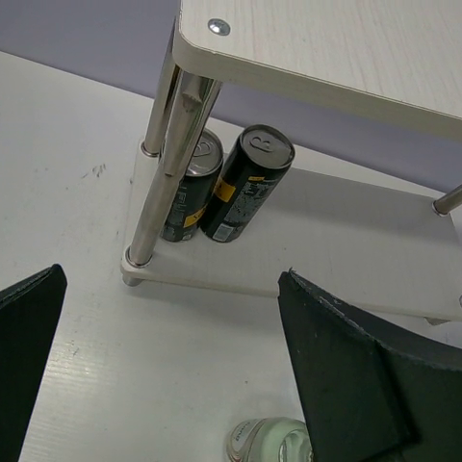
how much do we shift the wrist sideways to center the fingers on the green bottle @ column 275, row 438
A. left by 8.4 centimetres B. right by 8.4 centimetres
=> B.
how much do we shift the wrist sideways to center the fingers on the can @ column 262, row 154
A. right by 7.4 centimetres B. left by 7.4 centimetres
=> A.
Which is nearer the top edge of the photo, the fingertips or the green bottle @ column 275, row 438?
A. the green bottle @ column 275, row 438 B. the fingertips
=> B.
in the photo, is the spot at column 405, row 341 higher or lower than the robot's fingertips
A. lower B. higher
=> A.
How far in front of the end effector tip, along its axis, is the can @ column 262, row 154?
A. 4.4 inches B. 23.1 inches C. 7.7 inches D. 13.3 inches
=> C.
